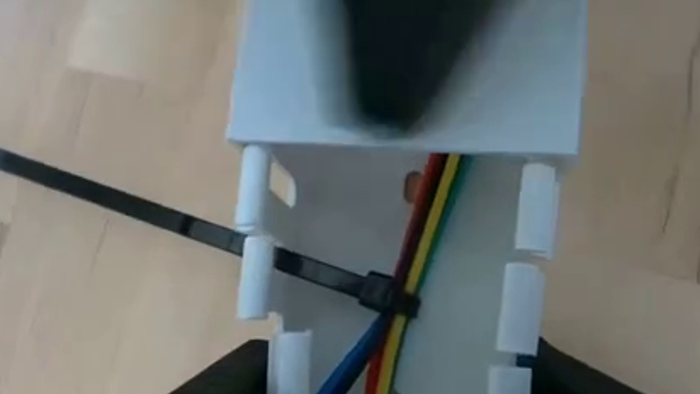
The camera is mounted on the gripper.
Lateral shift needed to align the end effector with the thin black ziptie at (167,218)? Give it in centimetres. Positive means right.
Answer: -5.6
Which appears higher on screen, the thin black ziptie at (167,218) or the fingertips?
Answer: the thin black ziptie at (167,218)
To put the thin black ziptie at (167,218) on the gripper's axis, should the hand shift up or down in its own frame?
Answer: up
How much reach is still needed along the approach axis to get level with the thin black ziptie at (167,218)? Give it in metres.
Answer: 0.039
